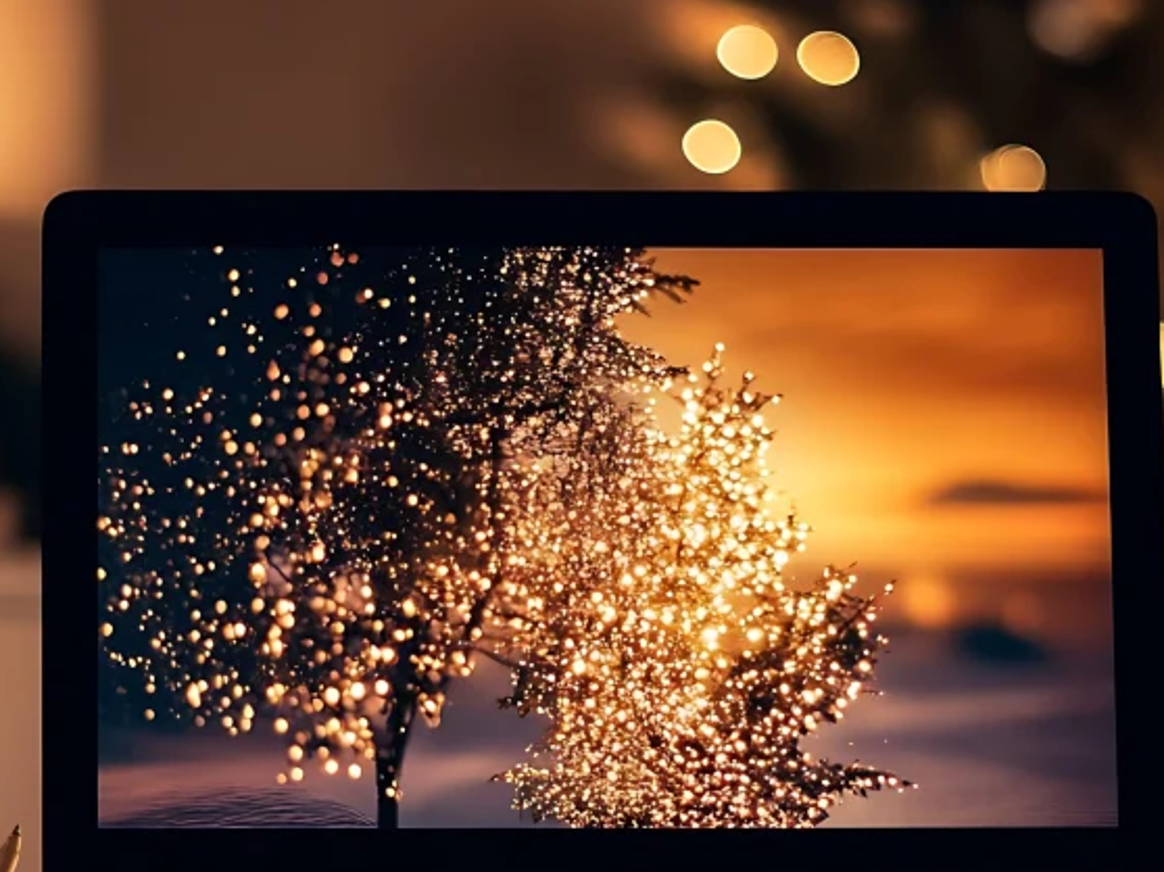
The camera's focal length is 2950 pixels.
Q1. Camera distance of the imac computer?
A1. 1.74 m.

